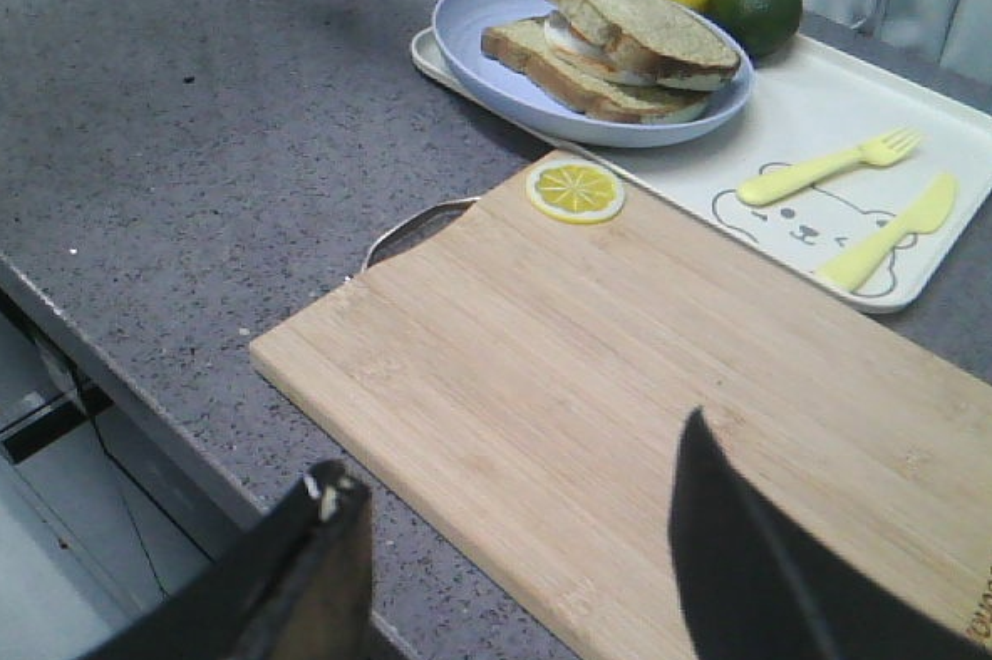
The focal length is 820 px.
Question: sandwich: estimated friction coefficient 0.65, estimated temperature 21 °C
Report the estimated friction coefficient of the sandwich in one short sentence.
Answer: The sandwich's estimated friction coefficient is 0.65.

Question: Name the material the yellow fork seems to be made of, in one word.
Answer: Plastic

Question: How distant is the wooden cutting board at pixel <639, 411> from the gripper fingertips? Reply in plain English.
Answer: Distance from the fingertips to the wooden cutting board at pixel <639, 411>: 26.6 cm.

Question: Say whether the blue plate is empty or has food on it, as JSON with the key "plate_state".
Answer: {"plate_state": "has food on it"}

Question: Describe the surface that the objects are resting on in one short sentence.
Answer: The objects are on a dark grey speckled countertop.

